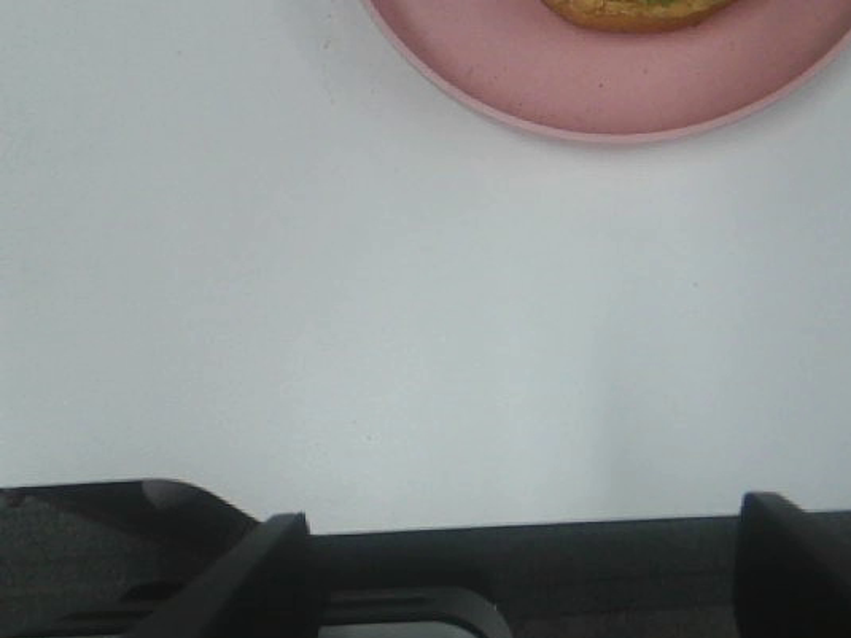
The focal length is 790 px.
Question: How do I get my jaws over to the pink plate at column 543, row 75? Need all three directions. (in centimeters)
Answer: 1.7 cm right, 6.3 cm up, 21.2 cm forward

